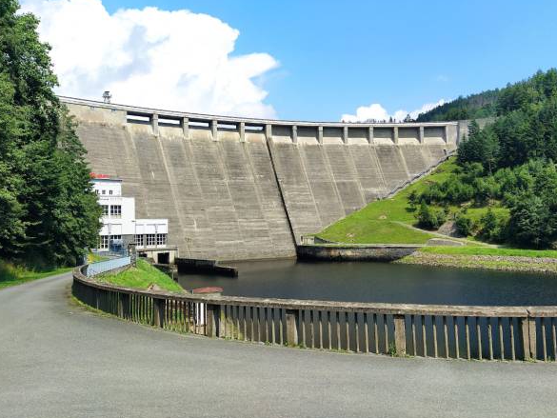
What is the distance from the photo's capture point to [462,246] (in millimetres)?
64878

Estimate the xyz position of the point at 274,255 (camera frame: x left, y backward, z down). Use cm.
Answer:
(59, -7475, 731)

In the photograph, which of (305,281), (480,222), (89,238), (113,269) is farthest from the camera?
(480,222)

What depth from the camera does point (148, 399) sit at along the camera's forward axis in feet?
24.5

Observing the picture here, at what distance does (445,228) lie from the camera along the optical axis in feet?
245

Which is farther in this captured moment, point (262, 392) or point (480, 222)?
point (480, 222)

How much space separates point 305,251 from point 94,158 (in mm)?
33952

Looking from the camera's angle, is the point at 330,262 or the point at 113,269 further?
the point at 330,262

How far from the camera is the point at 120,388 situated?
805cm

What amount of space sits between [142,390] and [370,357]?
15.1 feet

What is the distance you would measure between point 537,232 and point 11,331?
204 feet

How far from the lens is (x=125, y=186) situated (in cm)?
6851

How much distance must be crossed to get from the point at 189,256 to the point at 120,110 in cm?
2633

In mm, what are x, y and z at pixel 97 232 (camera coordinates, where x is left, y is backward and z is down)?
(18195, -48188, 2391)

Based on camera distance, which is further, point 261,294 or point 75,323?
point 261,294

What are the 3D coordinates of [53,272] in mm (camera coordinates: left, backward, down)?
(15717, -33588, 4461)

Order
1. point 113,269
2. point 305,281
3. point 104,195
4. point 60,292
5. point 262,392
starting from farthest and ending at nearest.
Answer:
1. point 104,195
2. point 305,281
3. point 113,269
4. point 60,292
5. point 262,392

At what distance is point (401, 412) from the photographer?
22.3 feet

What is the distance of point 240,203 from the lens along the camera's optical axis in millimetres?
77645

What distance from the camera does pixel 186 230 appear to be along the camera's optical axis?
231 ft

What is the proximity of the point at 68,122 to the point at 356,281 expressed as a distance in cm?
3622

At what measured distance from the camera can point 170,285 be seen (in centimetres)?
3717

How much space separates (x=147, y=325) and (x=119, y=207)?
168ft
